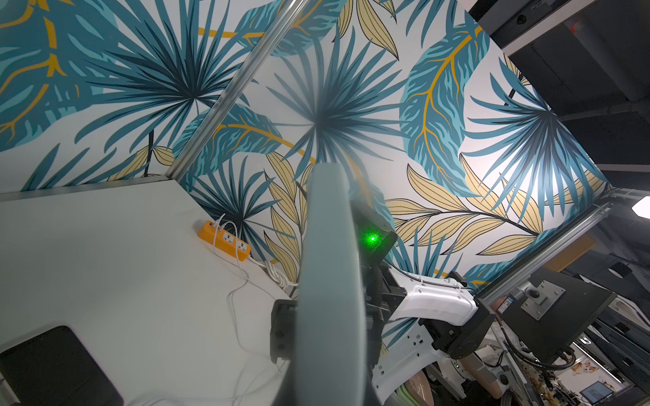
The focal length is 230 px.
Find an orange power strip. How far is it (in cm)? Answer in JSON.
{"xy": [224, 243], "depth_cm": 68.7}
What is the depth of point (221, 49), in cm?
58.9
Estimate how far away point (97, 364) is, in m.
0.331
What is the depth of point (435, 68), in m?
0.653
